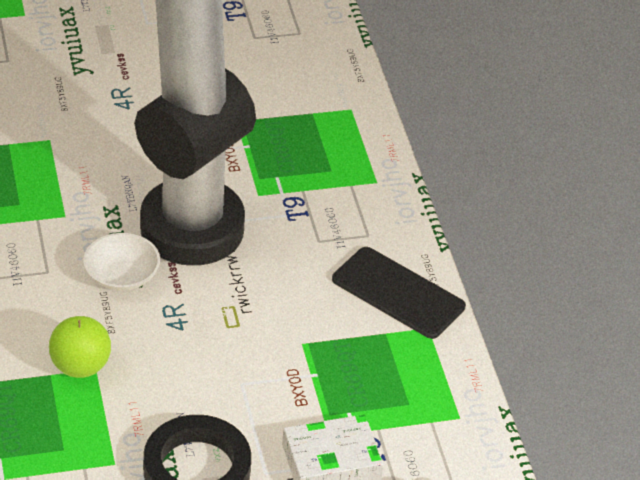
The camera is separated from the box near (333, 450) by 2.2 meters.
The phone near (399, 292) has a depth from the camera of 2.4 meters.
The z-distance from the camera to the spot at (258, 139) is 2.6 meters.
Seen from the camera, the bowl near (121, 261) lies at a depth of 2.4 meters.
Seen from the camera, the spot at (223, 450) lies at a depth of 2.3 meters.
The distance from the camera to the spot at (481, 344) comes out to 2.4 meters.
